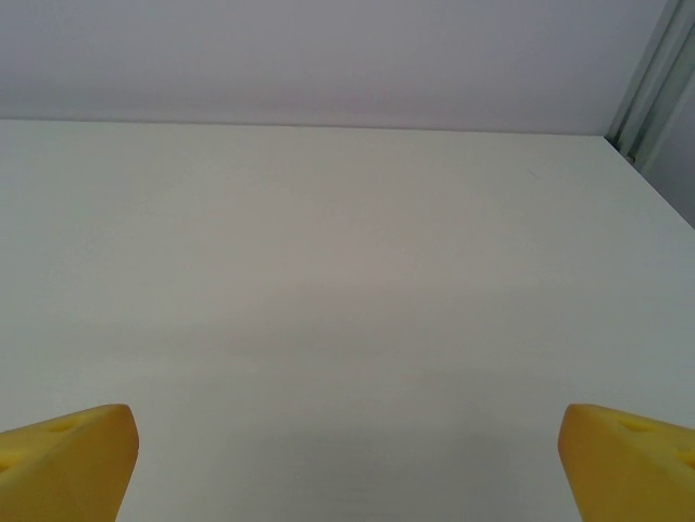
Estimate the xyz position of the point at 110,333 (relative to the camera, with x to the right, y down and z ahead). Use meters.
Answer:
(-0.139, 0.042, 0.245)

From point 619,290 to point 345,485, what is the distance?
22.1cm

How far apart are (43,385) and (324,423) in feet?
0.48

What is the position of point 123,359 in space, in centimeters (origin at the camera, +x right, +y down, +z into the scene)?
(-12.5, 5.5, 23.3)

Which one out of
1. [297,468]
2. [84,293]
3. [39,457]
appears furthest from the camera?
[84,293]

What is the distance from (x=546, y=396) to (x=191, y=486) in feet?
0.59

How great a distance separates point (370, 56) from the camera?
42.5 centimetres

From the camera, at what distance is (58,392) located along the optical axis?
0.22m

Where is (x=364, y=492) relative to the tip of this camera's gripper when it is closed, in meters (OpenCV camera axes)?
(0.005, 0.066, 0.092)

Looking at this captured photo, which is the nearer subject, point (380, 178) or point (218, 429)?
point (218, 429)

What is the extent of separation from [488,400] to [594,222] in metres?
0.20

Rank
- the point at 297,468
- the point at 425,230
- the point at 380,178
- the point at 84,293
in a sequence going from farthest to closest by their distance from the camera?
the point at 380,178
the point at 425,230
the point at 84,293
the point at 297,468

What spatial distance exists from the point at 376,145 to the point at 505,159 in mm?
129

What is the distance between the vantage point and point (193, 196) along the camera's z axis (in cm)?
35.2

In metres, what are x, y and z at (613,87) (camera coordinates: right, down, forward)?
(0.277, -0.182, 0.441)

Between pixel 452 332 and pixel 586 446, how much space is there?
0.17 m

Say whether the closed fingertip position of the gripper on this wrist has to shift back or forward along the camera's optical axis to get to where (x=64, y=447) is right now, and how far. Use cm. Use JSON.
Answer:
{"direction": "back", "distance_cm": 2.2}

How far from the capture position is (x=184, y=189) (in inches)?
14.13

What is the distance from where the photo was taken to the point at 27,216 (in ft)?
1.06

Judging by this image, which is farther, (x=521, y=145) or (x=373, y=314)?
(x=521, y=145)

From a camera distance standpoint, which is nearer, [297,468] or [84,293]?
[297,468]

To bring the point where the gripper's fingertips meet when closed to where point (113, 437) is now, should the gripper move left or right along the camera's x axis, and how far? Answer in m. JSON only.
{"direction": "left", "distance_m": 0.048}

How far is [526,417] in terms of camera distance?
8.41 inches

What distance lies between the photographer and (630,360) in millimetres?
241

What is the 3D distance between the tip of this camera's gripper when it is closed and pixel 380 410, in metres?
0.13

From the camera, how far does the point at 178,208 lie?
0.34 metres

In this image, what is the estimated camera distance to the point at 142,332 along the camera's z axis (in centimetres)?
24.6
